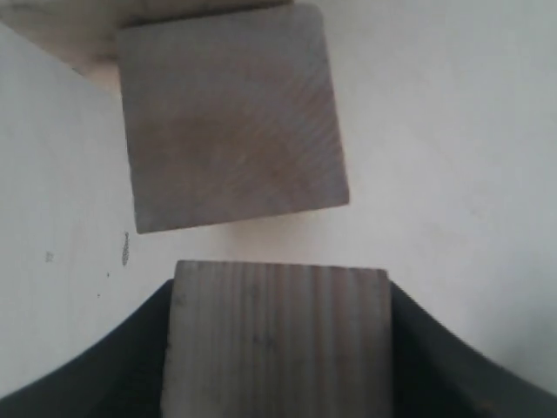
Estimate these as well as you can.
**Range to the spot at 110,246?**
190 mm

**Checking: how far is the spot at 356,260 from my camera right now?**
181 mm

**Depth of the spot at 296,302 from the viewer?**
88 mm

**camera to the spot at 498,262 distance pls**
179 mm

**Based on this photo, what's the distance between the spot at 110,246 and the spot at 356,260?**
107 mm

